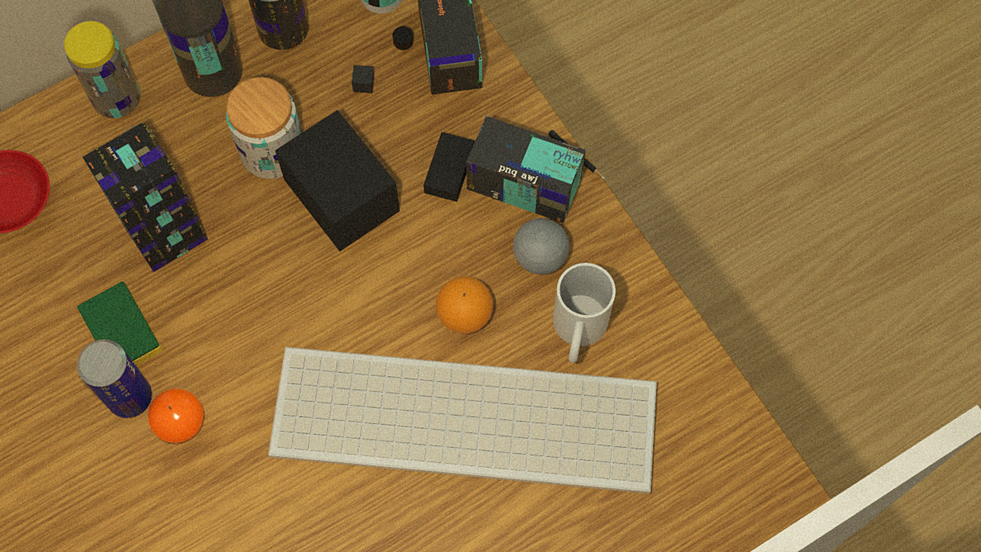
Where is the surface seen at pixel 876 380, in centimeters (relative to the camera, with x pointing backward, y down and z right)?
(-229.8, 17.1, 63.0)

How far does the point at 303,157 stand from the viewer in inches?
65.07

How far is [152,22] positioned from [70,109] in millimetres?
537

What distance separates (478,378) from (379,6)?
514 mm

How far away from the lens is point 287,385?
5.327 feet

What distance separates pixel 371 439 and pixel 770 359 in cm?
92.9

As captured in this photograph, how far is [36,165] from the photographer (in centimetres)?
171.6

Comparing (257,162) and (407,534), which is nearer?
(407,534)

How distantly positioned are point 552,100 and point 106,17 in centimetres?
77.1

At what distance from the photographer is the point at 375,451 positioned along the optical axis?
1.596 meters

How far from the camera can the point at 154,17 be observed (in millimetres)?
2258

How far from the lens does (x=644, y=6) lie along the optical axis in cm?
255.4

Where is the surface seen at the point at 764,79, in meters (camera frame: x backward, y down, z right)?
(-2.501, -0.349, 0.487)

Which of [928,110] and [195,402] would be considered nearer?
[195,402]

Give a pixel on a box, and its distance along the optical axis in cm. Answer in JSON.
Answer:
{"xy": [524, 169], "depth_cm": 165.4}

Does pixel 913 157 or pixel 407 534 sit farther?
pixel 913 157

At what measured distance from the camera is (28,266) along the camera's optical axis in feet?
5.548

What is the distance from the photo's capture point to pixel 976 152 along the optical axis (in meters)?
2.450
